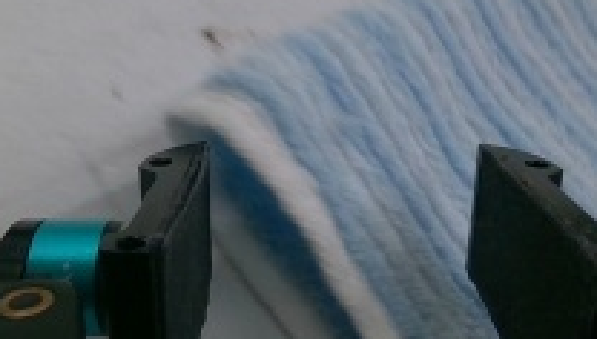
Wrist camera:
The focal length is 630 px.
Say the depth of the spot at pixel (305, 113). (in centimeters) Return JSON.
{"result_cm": 12}
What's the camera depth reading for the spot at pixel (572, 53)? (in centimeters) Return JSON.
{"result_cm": 18}
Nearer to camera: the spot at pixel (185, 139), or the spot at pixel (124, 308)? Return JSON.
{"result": "spot at pixel (124, 308)"}
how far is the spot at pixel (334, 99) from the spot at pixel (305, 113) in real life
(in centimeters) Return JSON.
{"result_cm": 2}
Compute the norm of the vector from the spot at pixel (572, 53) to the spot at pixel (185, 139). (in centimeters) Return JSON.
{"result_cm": 12}
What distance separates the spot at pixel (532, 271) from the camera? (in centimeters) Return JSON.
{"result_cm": 8}
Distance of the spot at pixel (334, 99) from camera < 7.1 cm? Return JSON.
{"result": false}
